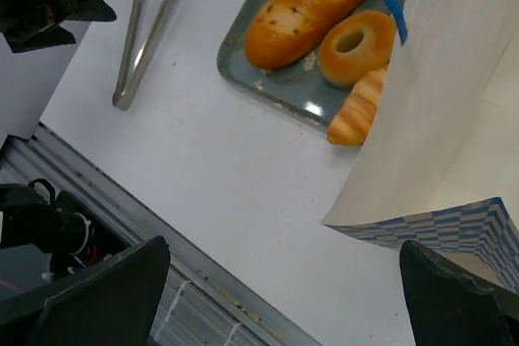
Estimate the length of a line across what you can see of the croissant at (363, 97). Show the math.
True size ≈ 8.9 cm
Edge pixels: (341, 144), (378, 69)
Size in the image = √((378 - 341)² + (144 - 69)²) = 84 px
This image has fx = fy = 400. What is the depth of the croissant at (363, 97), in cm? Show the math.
Depth = focal length × true size / size in the image = 400 × 8.9 / 84 = 42.4 cm
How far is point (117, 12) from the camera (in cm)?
71.7
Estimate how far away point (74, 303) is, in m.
0.089
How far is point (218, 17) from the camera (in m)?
0.610
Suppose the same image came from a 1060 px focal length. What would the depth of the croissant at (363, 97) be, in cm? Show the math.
Depth = focal length × true size / size in the image = 1060 × 8.9 / 84 = 112.3 cm
